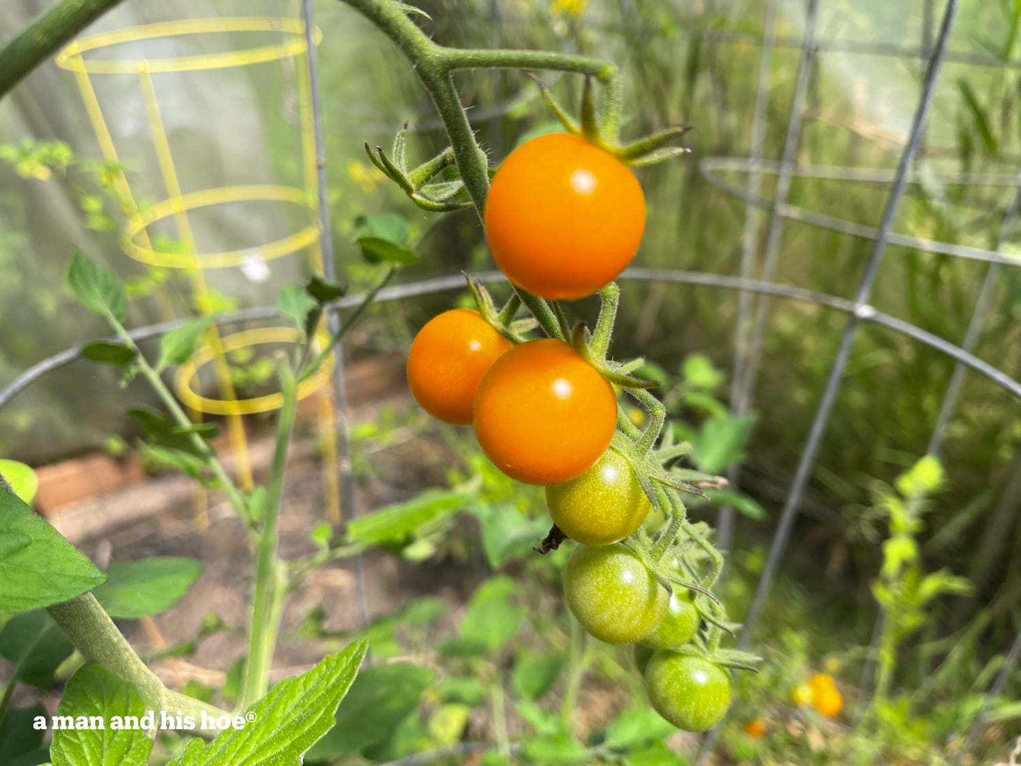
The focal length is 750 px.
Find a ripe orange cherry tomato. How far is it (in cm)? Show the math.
Position in the image: (563, 216)
Endpoints: (563, 298), (565, 133)
Apparent size = sqrt((565 - 563)^2 + (298 - 133)^2) = 165 px
Actual size ≈ 2.7 cm
Depth = focal length * actual size / apparent size = 750 * 2.7 / 165 = 12.3 cm
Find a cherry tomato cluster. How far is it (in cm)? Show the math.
Position in the image: (571, 408)
Endpoints: (510, 158), (673, 722)
Apparent size = sqrt((673 - 510)^2 + (722 - 158)^2) = 587 px
Actual size ≈ 11.2 cm
Depth = focal length * actual size / apparent size = 750 * 11.2 / 587 = 14.3 cm
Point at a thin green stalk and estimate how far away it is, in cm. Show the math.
Position in the image: (269, 559)
Endpoints: (251, 703), (285, 363)
Apparent size = sqrt((285 - 251)^2 + (703 - 363)^2) = 342 px
Actual size ≈ 11.9 cm
Depth = focal length * actual size / apparent size = 750 * 11.9 / 342 = 26.1 cm
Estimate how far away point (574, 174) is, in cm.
12.1
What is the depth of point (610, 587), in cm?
16.4
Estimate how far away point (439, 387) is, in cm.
16.3
